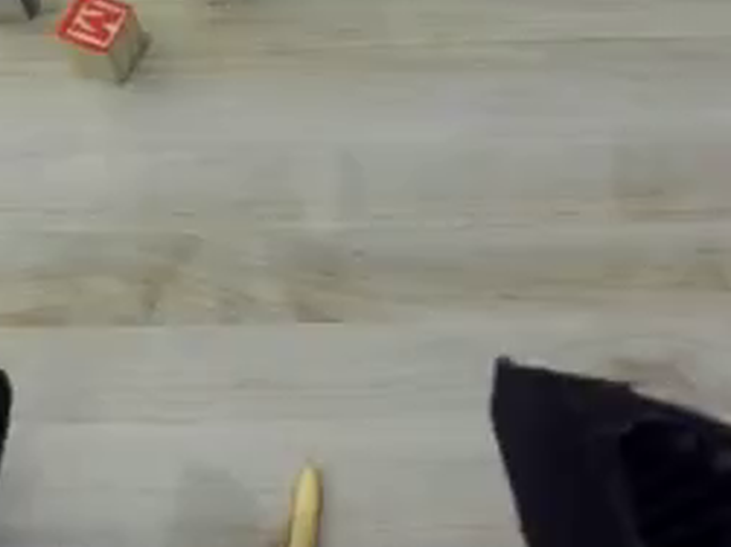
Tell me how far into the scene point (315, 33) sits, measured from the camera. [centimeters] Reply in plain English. The camera sees point (315, 33) at a depth of 54cm.
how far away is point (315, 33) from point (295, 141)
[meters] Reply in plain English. In the real scene, point (295, 141) and point (315, 33) are separated by 0.06m, point to point.
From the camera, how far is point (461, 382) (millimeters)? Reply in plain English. Relative to the camera, point (461, 382) sits at a depth of 475mm.
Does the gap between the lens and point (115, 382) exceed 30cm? Yep
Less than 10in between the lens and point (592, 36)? Nope
